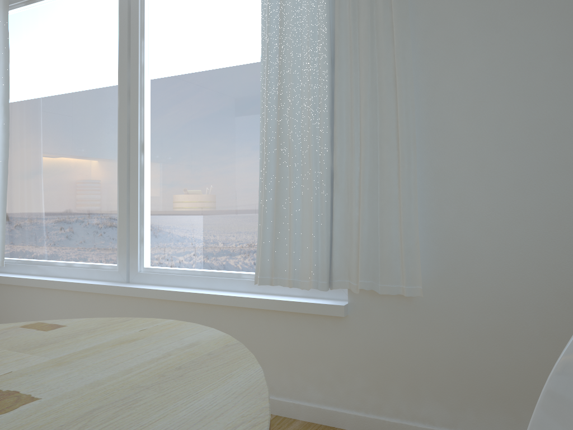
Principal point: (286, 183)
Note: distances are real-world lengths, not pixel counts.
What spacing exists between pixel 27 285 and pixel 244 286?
1.53 metres

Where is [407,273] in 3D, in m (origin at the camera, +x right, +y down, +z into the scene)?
(0.49, 0.36, 1.99)

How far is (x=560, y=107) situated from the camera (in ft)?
6.05

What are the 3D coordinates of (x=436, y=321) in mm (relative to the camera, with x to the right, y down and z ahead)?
(612, 561, 2016)

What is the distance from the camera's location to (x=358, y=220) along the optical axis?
6.85 feet

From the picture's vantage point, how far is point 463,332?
1968 mm

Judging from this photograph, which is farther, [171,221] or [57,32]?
[57,32]

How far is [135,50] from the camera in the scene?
2898 millimetres

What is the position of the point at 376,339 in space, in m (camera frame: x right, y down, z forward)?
(0.39, 0.67, 2.13)

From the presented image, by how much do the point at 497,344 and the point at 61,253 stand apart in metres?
2.59

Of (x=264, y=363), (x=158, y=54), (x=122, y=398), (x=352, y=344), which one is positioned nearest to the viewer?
(x=122, y=398)

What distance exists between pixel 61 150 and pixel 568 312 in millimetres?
2934

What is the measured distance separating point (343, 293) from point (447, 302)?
47 cm

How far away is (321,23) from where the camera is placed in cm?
219

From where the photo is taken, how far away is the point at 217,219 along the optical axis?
2632 mm

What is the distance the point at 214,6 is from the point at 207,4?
0.04 metres

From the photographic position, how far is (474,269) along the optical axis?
77.1 inches

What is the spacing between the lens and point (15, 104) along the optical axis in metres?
3.44

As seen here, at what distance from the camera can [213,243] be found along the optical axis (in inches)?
104

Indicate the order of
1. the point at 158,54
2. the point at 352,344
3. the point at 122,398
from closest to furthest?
the point at 122,398 → the point at 352,344 → the point at 158,54

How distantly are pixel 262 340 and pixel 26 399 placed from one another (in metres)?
1.81

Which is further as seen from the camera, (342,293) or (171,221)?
(171,221)

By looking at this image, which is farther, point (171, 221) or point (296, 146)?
point (171, 221)
